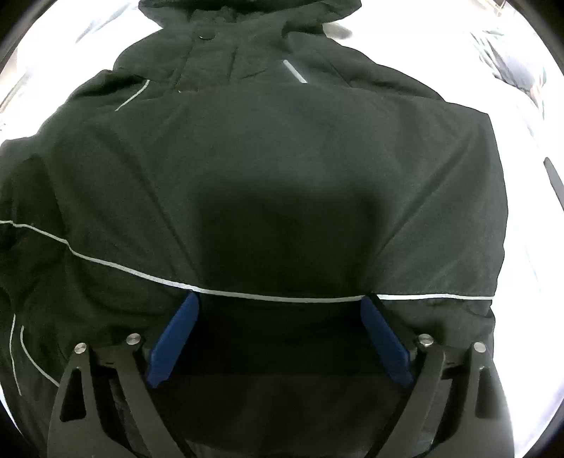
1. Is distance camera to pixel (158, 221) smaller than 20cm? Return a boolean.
true
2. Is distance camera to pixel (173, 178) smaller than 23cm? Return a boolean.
true
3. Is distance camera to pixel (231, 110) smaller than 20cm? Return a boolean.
true
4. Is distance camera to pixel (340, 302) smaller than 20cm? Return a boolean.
true
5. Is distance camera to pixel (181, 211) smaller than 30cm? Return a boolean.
true
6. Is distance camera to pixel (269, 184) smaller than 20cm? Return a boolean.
true
